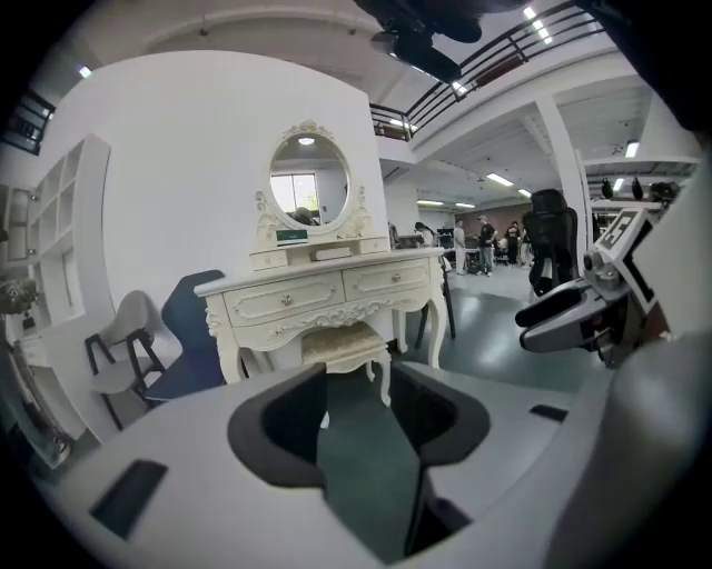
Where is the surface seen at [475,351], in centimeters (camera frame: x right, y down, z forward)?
(86.9, 48.2, 103.0)

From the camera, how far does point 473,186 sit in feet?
12.160

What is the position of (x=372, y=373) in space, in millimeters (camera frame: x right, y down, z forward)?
(95, 533, 943)

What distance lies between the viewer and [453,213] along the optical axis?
4.643m

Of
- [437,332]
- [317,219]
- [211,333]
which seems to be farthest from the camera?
[317,219]

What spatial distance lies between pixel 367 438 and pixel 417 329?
1.026m

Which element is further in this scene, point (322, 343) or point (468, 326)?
point (468, 326)

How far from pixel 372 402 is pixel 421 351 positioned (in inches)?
21.63

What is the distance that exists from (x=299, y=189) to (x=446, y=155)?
9.684ft

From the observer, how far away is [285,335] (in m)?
0.513

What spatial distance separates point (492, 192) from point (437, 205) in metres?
1.933

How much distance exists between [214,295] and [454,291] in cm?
282.7

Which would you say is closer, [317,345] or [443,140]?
[317,345]

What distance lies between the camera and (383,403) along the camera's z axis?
757 millimetres

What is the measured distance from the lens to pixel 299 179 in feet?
2.587

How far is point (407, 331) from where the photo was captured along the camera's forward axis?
1421mm

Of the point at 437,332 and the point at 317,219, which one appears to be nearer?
the point at 437,332

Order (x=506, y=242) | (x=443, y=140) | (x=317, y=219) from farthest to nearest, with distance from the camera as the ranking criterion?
(x=506, y=242), (x=443, y=140), (x=317, y=219)

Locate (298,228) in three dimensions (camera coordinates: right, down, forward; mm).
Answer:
(-291, -292, 802)

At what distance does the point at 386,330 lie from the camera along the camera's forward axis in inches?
45.43

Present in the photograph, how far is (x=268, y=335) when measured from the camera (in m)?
0.488

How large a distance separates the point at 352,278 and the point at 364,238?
0.339 metres

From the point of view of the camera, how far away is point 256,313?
0.465 metres
